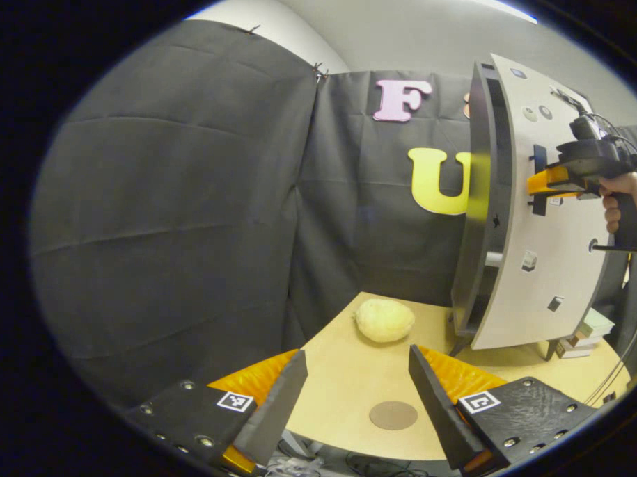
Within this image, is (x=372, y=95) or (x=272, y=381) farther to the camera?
(x=372, y=95)

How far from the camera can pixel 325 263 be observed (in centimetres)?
90.1

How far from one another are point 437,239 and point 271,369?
73.7 cm

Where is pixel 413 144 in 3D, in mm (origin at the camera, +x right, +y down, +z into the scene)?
(328, -392, 690)

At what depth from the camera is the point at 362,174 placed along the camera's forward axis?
0.79 meters

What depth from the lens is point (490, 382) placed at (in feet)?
0.20

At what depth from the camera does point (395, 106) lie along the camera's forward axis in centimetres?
69.7

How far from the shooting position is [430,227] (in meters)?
0.70

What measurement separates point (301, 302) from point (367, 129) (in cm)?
89.4

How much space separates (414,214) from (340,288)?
0.45 meters

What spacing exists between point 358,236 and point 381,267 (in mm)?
157

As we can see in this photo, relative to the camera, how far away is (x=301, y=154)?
93.3cm

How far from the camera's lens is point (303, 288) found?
972 mm

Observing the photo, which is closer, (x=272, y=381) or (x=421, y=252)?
(x=272, y=381)

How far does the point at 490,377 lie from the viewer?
0.215 feet

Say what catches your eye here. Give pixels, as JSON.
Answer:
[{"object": "wooden table", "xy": [338, 378]}, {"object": "round brown coaster", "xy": [392, 414]}, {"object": "cabinet", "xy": [481, 197]}, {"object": "pale door", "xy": [541, 267]}]

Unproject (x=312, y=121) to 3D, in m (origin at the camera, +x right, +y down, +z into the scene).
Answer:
(-0.051, -0.590, 0.869)

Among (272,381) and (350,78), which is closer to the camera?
(272,381)
